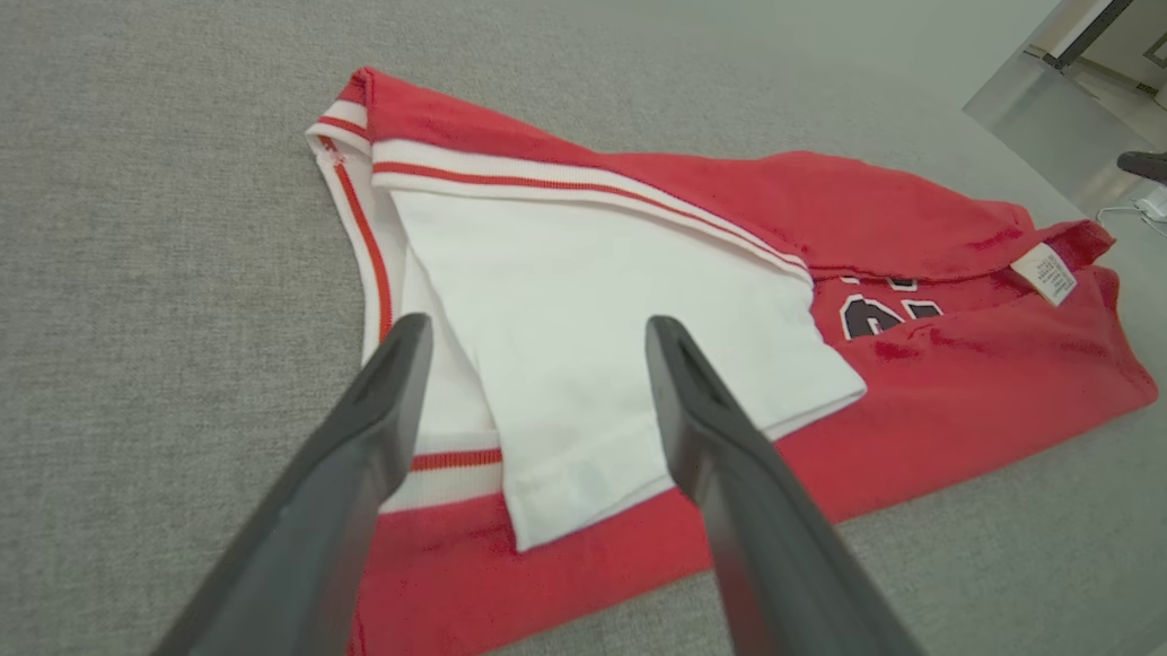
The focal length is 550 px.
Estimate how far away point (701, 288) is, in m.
0.21
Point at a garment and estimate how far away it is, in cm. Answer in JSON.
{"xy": [997, 369], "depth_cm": 24.4}
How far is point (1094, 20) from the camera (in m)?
2.77
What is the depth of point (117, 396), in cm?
13.6
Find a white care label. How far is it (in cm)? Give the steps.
Pixel: (1042, 268)
Edge pixels: (1026, 253), (1067, 294)
Size in pixels = √((1067 - 1026)² + (294 - 253)²) = 58 px
Real size ≈ 3.1 cm
Depth = focal length × real size / size in pixels = 550 × 3.1 / 58 = 29.4 cm
